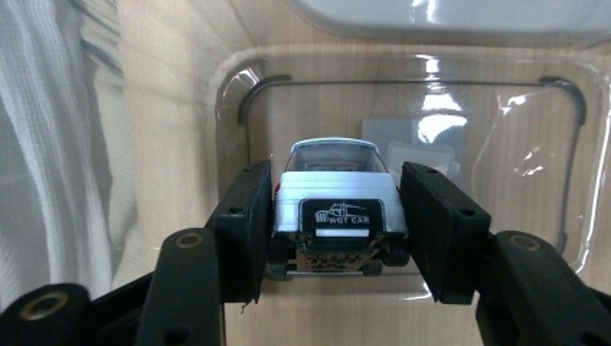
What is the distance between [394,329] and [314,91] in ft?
0.45

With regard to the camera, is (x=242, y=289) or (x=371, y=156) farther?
(x=371, y=156)

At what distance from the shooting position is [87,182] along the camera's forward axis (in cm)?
15.5

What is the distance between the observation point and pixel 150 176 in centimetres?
15.6

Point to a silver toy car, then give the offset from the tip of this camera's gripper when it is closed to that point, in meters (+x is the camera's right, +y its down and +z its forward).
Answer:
(335, 195), offset (0.000, 0.000, -0.021)

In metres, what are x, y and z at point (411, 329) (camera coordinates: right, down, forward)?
(0.060, 0.089, 0.176)

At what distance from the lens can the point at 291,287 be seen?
0.17 m

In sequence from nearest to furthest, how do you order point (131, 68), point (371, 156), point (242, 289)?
point (242, 289) → point (371, 156) → point (131, 68)

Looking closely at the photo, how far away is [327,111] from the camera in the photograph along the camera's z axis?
152 millimetres

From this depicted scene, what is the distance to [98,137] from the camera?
0.15m

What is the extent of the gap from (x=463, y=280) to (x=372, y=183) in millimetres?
35

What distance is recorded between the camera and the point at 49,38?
0.14 meters

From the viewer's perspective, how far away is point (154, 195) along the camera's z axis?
158 millimetres

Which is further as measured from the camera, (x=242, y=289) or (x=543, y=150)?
(x=543, y=150)

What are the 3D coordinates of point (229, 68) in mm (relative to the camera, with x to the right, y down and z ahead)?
(-36, -49, 148)

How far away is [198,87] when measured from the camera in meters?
0.15

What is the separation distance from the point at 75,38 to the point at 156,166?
68 mm

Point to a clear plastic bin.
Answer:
(229, 87)

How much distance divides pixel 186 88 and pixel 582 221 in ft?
0.71
